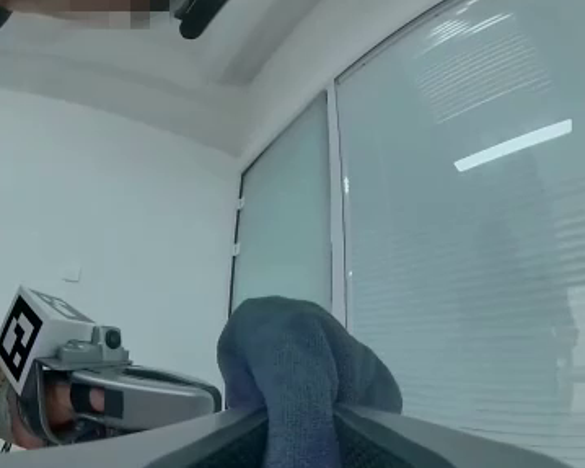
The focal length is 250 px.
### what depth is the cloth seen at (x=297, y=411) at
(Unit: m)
0.081m

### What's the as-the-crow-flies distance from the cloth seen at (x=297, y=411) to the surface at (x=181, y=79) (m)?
2.452m

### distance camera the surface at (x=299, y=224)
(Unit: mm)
1071mm

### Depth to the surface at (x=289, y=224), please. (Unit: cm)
114.2cm

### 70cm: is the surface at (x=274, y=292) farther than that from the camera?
yep

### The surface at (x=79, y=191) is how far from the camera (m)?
1.179m

